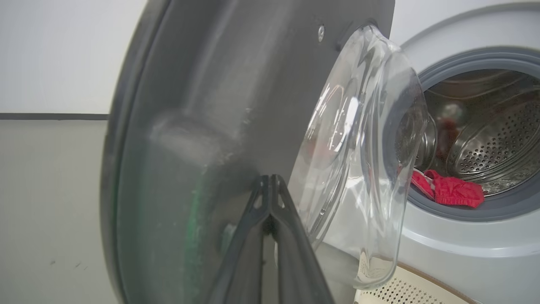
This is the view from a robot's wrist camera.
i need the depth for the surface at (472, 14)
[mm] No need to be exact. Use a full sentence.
The surface at (472, 14) is at a depth of 315 millimeters.
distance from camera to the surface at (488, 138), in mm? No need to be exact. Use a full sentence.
Relative to the camera, the surface at (488, 138) sits at a depth of 620 millimeters.
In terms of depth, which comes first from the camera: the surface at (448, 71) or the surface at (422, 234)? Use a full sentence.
Out of the surface at (448, 71) and the surface at (422, 234), closest to the camera is the surface at (448, 71).
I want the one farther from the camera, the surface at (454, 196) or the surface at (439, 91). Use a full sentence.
Between the surface at (454, 196) and the surface at (439, 91), the object deeper in the scene is the surface at (439, 91).
